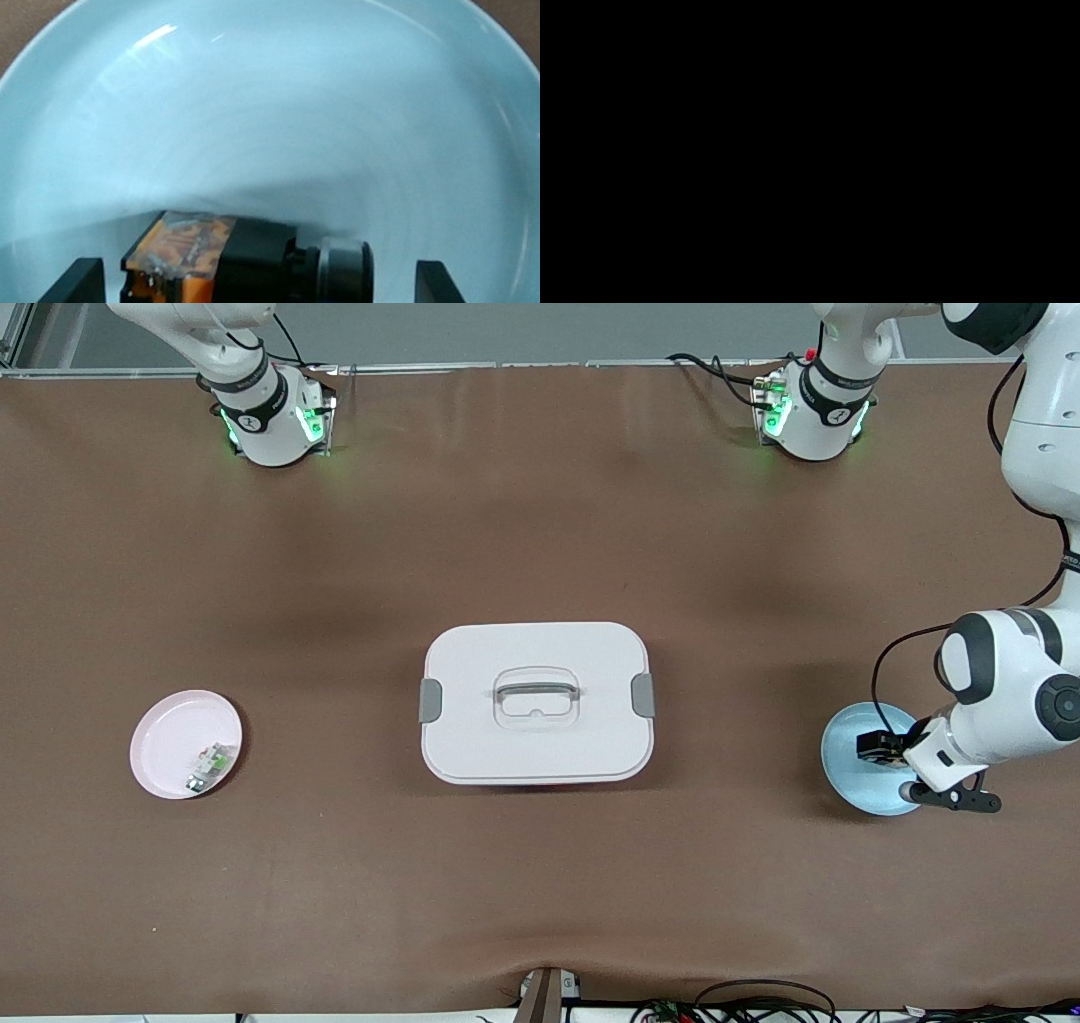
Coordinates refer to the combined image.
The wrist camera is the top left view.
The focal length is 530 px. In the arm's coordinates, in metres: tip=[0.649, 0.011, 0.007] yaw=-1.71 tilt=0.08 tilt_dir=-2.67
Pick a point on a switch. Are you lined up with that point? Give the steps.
Switch: pixel (248, 291)
Where the gripper would land: (259, 289)
Offset right in the image: about -0.002 m
Offset up in the image: about 0.014 m
Image right, in the arm's axes = (cos(yaw), sin(yaw)) = (cos(-1.71), sin(-1.71)) = (-0.139, -0.990)
Image up, in the arm's axes = (-sin(yaw), cos(yaw)) = (0.990, -0.139)
Move = offset right * image right + offset up * image up = -0.002 * (-0.139, -0.990) + 0.014 * (0.990, -0.139) = (0.014, 0.000) m
Target = tip + move = (0.649, 0.011) + (0.014, 0.000) = (0.663, 0.011) m
Length of the move = sqrt(0.014^2 + 0.000^2) = 0.014 m
Lined up (within 0.02 m)? 0.014 < 0.02, so yes
